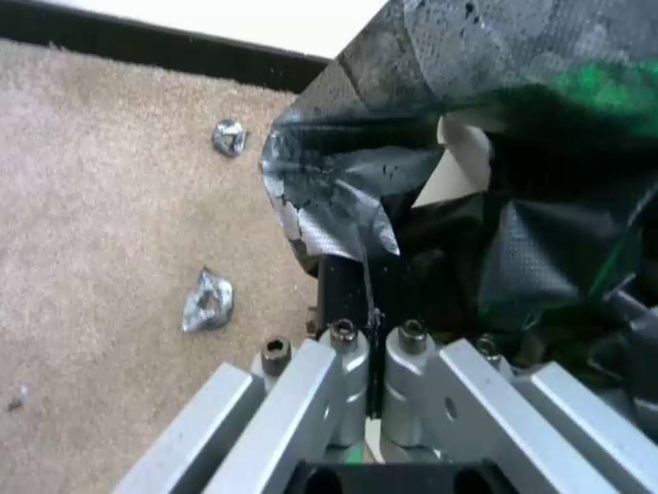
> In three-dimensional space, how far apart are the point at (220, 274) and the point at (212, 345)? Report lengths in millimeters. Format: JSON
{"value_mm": 67}
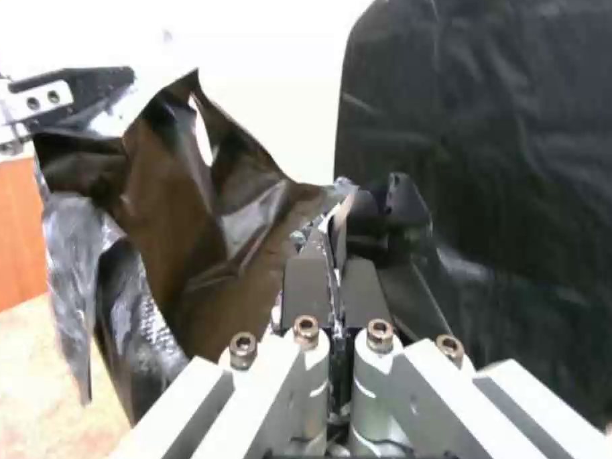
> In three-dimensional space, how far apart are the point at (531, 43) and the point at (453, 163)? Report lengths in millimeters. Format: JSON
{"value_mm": 94}
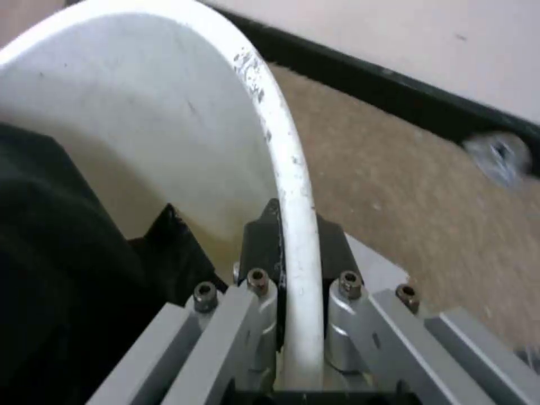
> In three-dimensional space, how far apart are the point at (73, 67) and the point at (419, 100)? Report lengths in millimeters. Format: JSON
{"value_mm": 362}
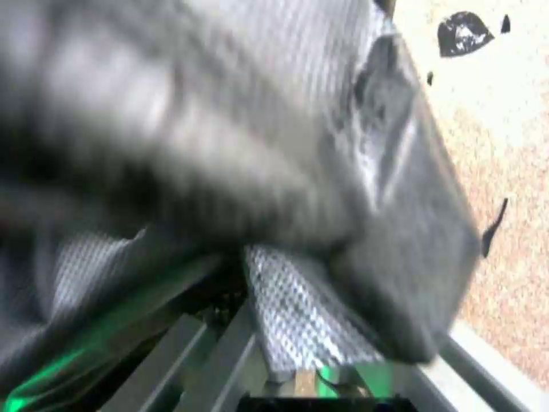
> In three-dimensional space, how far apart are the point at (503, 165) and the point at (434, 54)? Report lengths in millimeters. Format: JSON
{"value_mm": 129}
